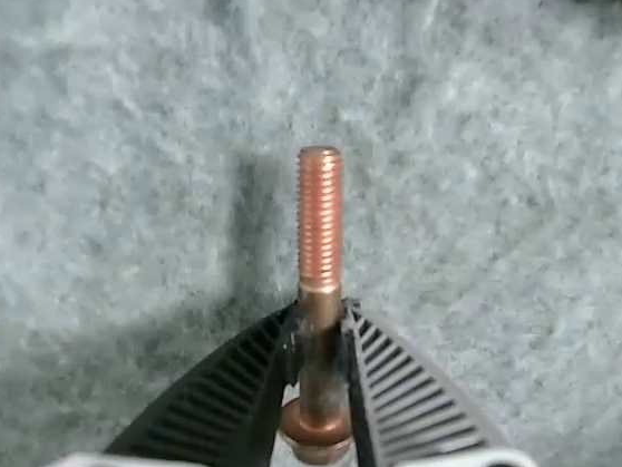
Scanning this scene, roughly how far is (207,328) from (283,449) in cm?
5.5

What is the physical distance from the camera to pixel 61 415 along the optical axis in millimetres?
149

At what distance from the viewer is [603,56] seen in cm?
12.6

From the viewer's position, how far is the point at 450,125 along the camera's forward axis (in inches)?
5.05

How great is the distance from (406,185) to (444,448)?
0.072 meters

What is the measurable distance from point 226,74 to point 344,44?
0.028 m

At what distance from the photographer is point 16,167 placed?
0.389 ft

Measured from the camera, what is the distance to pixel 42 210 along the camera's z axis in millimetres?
123

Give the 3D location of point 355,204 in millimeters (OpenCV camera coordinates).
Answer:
(12, -8, 134)

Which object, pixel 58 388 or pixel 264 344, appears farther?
pixel 58 388

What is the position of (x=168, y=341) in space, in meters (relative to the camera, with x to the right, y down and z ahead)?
(-0.040, 0.031, 0.143)

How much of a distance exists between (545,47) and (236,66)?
0.246 feet

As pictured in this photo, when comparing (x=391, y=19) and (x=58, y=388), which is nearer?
(x=391, y=19)

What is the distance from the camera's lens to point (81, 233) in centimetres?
12.7

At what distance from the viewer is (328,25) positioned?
114mm

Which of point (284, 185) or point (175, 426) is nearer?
point (175, 426)

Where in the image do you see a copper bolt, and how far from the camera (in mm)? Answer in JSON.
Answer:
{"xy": [319, 258], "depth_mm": 116}

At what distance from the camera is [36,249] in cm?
12.7
